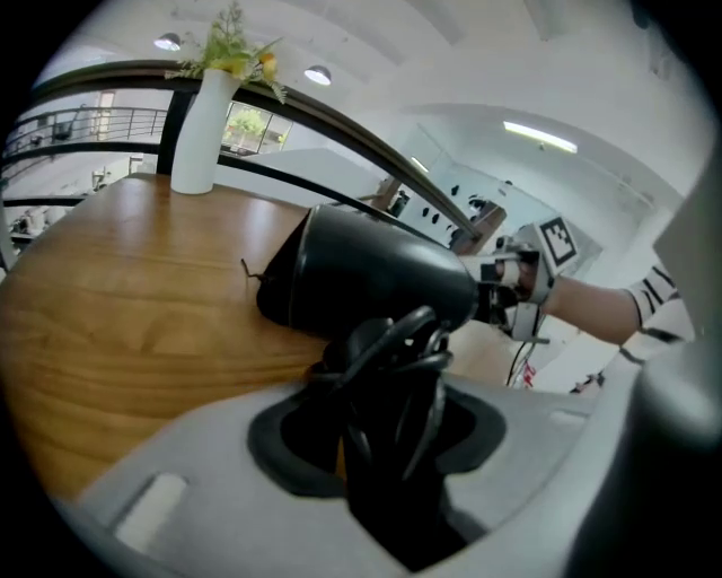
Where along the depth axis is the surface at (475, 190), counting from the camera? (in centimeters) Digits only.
272.7
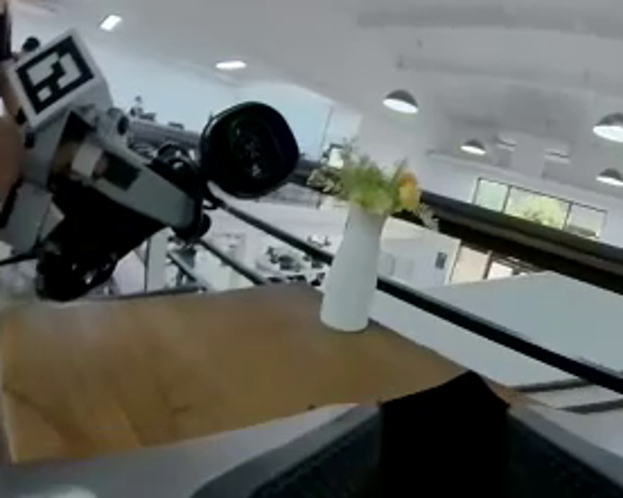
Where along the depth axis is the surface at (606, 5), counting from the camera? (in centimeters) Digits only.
194.0
